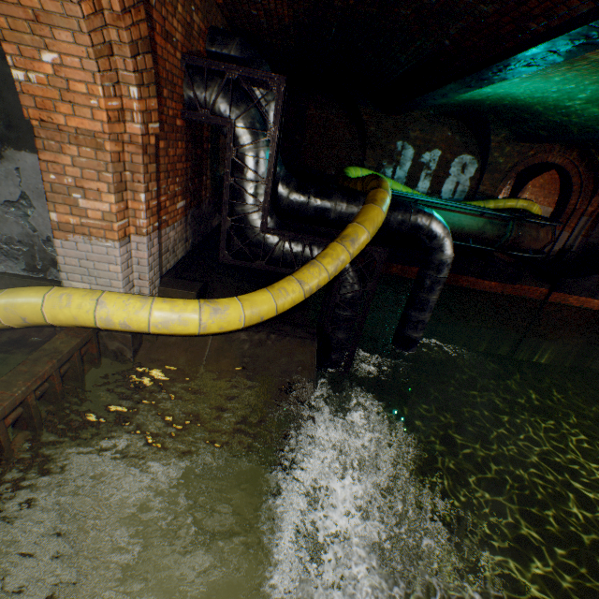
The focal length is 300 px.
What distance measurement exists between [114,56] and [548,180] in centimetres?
2672

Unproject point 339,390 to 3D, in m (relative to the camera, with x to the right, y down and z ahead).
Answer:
(0.84, 1.92, 6.32)

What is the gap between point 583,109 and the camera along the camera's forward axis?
7180 mm

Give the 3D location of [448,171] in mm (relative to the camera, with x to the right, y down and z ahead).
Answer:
(6258, -5355, 12555)

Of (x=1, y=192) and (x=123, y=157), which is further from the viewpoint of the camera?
(x=1, y=192)

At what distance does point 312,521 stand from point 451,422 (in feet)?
22.6

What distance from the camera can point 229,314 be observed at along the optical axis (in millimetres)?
3516

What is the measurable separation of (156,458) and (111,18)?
12.4 ft

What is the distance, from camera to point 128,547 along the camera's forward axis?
2252 mm

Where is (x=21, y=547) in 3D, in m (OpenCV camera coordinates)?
(-1.99, 1.77, 2.15)

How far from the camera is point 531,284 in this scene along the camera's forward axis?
12.6m

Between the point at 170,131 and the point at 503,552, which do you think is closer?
the point at 170,131

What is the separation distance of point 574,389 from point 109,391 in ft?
59.7

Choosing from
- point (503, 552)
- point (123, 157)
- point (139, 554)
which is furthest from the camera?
point (503, 552)

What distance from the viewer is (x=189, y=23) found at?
3887 mm

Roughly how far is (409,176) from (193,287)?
11.6 m

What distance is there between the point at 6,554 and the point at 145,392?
1510 mm

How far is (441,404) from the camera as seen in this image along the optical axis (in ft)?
38.6

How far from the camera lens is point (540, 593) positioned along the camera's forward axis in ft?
21.4

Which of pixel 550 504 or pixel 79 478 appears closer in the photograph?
pixel 79 478

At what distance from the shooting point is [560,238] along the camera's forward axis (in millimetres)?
13734

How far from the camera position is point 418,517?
777 centimetres

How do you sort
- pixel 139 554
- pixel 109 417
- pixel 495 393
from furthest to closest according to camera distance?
1. pixel 495 393
2. pixel 109 417
3. pixel 139 554
